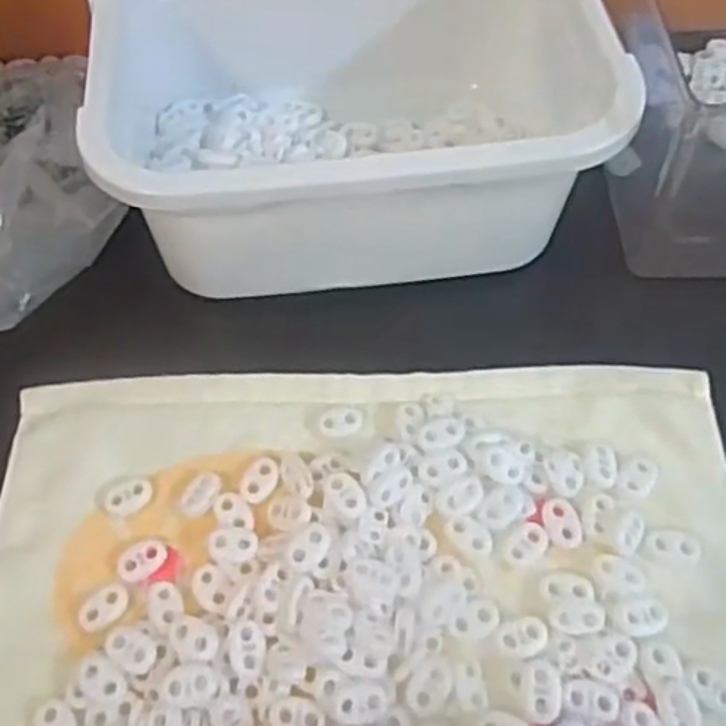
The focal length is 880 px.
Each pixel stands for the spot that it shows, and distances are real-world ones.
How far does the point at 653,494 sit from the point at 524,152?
163 millimetres

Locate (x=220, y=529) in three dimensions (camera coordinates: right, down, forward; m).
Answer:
(-0.063, 0.072, 0.398)

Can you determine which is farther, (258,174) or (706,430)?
(706,430)

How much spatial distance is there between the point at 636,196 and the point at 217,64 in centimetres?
25.4

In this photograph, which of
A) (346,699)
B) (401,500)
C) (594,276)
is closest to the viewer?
(346,699)

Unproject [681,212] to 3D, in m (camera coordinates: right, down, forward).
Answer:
(0.177, -0.086, 0.497)

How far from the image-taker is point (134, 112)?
486 mm

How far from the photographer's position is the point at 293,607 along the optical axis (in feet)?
1.24

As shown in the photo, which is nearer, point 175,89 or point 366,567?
point 366,567

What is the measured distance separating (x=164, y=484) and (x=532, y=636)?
173 millimetres

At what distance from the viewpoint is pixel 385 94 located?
0.53 meters

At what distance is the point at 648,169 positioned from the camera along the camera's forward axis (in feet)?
1.67

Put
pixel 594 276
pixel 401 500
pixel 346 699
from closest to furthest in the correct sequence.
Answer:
pixel 346 699 → pixel 401 500 → pixel 594 276

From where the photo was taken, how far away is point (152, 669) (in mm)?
376

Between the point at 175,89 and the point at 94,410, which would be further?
the point at 175,89

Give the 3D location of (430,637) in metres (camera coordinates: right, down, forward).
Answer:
(0.027, 0.111, 0.387)

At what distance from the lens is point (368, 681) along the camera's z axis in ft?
1.22

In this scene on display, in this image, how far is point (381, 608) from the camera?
38.2cm

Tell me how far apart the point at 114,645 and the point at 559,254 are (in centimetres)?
29.8

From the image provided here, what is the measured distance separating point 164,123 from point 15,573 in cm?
25.2

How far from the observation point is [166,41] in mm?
473

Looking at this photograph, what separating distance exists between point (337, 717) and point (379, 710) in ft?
0.05

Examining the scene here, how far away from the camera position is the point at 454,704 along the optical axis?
0.38 metres
